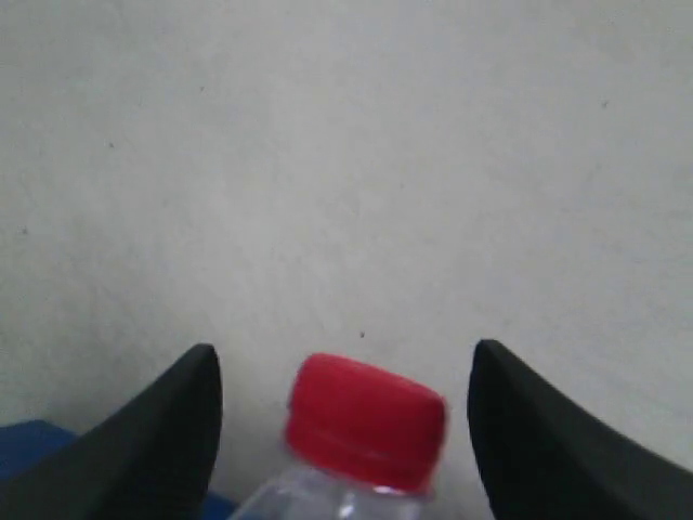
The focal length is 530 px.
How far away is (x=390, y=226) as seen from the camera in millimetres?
176

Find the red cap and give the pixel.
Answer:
[367, 416]

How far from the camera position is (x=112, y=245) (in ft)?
0.603

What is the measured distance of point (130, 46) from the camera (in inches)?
8.02

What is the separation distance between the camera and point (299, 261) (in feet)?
0.575

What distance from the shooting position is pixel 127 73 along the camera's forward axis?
0.201 meters

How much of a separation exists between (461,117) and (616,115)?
0.166ft

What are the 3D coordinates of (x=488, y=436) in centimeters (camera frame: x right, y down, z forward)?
(2.9, 3.9, 10.7)

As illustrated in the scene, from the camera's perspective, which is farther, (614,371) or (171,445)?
(614,371)

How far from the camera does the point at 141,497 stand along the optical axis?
0.250 feet

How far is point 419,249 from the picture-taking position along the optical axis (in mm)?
173

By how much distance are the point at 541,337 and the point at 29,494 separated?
13.9 centimetres

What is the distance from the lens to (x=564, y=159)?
0.581 feet

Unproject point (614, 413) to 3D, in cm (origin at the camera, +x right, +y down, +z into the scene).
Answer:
(7.8, 5.1, 15.6)

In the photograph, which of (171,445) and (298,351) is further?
(298,351)

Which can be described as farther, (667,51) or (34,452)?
(667,51)

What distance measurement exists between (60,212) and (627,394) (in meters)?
0.193

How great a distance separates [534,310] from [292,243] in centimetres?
7.9
